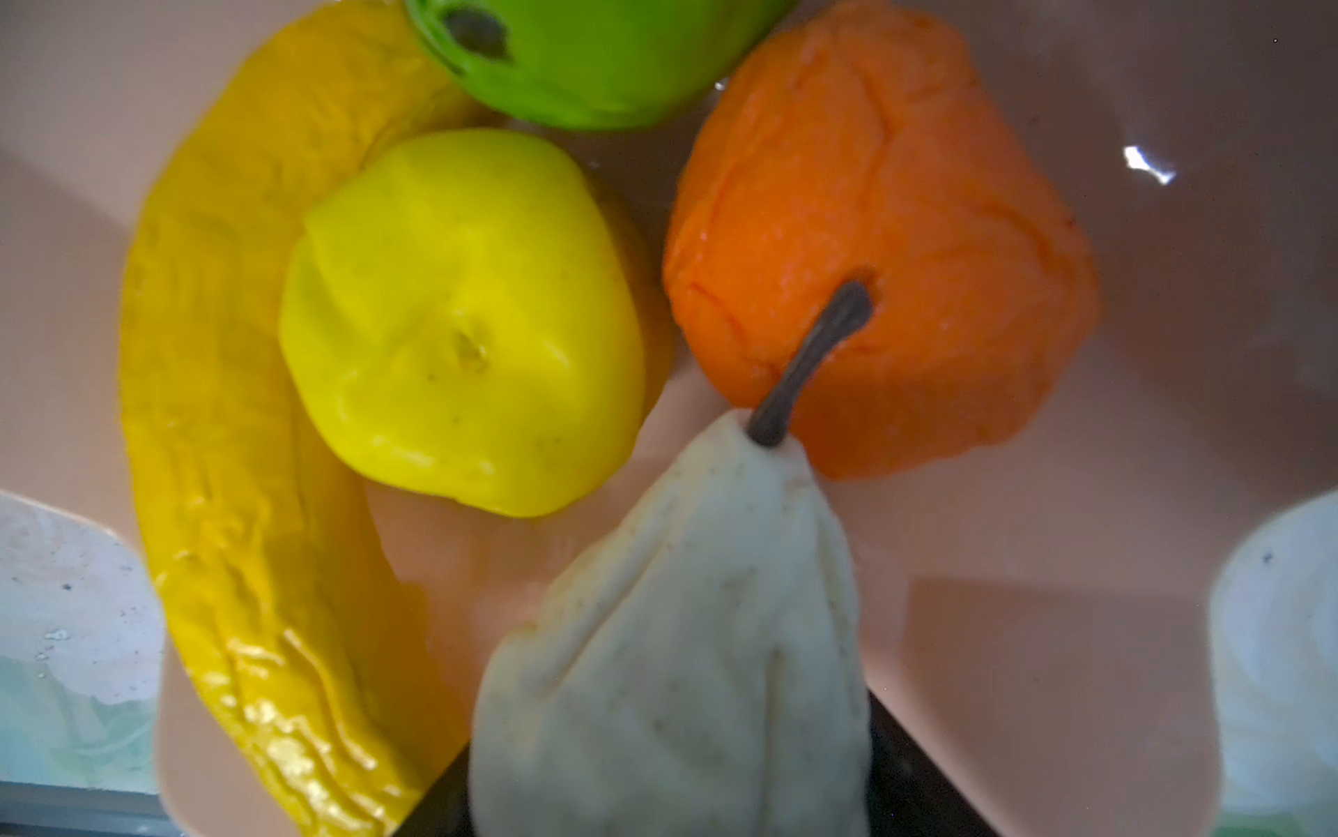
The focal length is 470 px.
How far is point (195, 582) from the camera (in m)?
0.080
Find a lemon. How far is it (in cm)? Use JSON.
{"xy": [464, 317], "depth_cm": 7.2}
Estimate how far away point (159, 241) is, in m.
0.076
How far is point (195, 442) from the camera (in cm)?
7.9
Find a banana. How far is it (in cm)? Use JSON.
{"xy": [217, 434], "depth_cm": 8.0}
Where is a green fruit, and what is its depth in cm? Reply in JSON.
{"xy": [593, 58], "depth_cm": 6.3}
